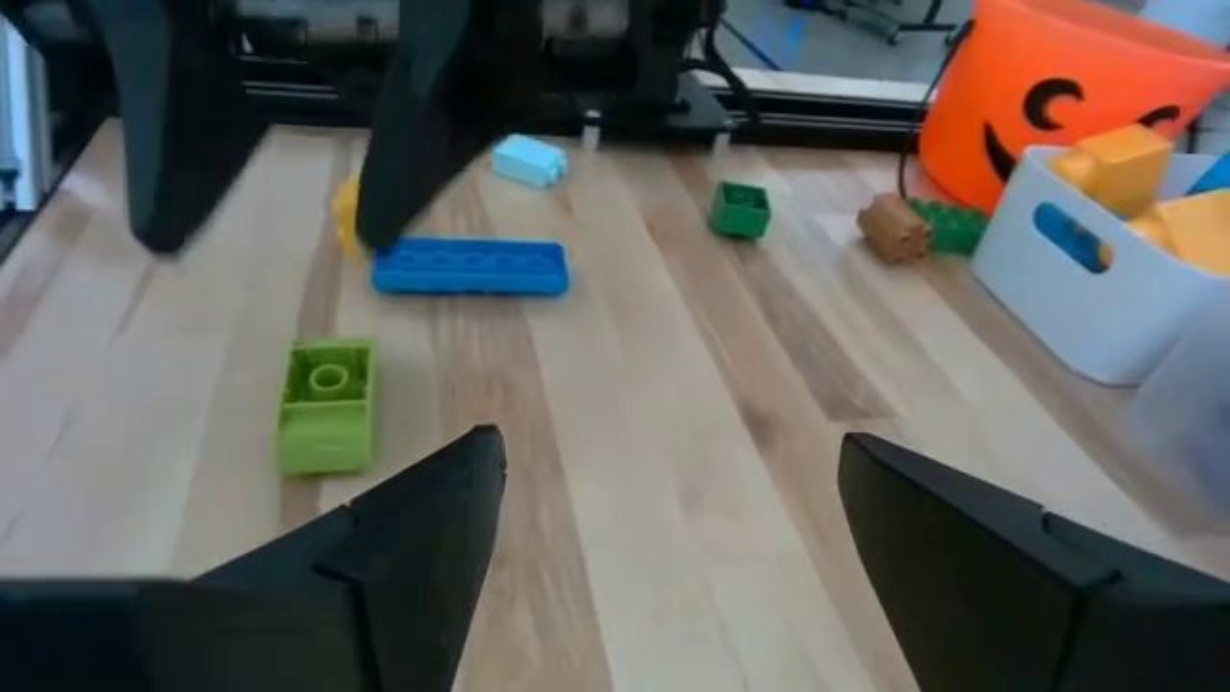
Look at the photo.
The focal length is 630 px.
Question: Using only one horizontal arrow key, which one, left or right, walks a crosshair from the yellow block at x=1111, y=166 onto the green block at x=327, y=416?
a. left
b. right
Answer: a.

Question: If you stood facing the lens, would the green block at x=327, y=416 be on your right compared to the yellow block at x=1111, y=166?
a. no
b. yes
Answer: b.

Question: Which way should a virtual pan shift the view, left or right, so that the blue block at x=429, y=266 drifts toward the centre?
a. left
b. right
Answer: a.

Question: With a gradient filter shading the lower part of the frame, which of the green block at x=327, y=416 or the blue block at x=429, y=266 receives heavier shading?
a. the blue block
b. the green block
Answer: b.

